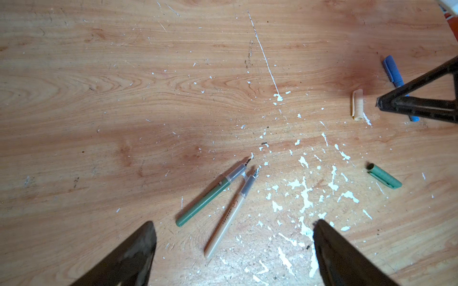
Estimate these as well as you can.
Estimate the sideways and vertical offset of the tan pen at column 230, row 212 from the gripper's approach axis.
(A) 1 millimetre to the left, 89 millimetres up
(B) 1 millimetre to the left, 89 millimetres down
B
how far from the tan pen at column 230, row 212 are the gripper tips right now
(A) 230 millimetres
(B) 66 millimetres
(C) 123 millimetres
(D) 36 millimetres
C
